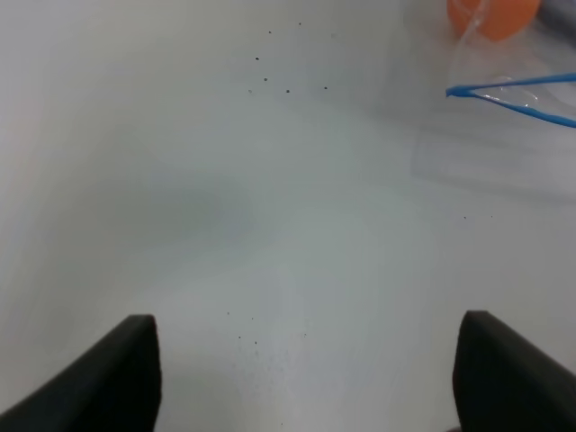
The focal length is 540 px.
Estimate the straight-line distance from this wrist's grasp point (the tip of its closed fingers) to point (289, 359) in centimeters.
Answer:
25.4

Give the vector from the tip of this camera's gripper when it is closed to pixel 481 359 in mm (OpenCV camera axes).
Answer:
(34, -3, -16)

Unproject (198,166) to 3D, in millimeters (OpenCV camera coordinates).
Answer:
(-77, -43, 444)

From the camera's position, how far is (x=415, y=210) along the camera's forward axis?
0.437 m

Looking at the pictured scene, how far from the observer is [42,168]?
432 mm

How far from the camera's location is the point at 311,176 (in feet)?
1.466

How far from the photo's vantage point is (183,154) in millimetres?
448

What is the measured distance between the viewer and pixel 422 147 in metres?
0.470

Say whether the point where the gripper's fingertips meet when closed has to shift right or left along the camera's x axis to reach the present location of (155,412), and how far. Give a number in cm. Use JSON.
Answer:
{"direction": "left", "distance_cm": 3.3}

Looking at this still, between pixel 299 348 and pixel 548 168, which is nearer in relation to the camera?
pixel 299 348

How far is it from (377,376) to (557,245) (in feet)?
0.602

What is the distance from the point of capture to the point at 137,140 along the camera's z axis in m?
0.452

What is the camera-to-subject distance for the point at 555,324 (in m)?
0.396

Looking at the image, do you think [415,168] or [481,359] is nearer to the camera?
[481,359]

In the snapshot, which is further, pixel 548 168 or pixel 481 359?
pixel 548 168

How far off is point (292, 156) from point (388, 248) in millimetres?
112

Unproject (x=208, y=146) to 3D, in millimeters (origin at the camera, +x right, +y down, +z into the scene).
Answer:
(-71, -61, 454)

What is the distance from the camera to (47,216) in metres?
0.411

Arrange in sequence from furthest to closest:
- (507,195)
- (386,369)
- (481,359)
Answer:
(507,195) > (386,369) > (481,359)

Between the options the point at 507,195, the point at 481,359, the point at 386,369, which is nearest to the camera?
the point at 481,359

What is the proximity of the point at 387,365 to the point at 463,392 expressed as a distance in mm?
263

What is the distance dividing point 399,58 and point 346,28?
0.061m

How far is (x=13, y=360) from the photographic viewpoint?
35.7 centimetres

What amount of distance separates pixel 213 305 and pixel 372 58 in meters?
0.285

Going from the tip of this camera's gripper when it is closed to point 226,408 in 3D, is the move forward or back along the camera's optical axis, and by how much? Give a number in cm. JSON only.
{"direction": "forward", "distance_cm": 22.7}

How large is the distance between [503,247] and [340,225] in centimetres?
12.7

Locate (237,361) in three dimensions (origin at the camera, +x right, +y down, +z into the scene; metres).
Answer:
(-0.037, 0.095, 0.367)
